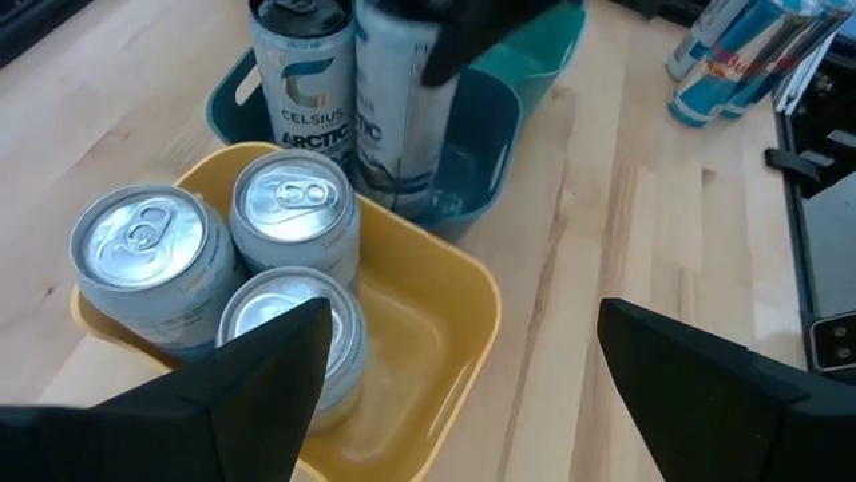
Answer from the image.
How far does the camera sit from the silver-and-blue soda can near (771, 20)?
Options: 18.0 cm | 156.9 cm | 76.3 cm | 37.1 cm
37.1 cm

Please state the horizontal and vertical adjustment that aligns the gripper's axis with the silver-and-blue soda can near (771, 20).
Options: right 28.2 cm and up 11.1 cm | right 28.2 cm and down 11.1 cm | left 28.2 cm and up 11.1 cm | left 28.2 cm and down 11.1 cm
right 28.2 cm and up 11.1 cm

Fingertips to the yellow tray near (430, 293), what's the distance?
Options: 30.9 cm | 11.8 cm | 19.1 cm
19.1 cm

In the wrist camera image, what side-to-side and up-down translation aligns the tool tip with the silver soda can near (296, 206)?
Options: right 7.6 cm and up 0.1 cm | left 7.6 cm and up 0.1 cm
left 7.6 cm and up 0.1 cm

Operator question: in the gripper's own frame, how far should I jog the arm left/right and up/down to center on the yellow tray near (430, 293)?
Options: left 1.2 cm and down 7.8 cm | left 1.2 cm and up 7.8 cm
left 1.2 cm and down 7.8 cm

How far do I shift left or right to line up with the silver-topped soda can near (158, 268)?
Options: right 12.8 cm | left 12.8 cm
left 12.8 cm

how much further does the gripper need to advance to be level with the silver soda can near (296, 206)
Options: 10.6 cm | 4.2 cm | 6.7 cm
10.6 cm

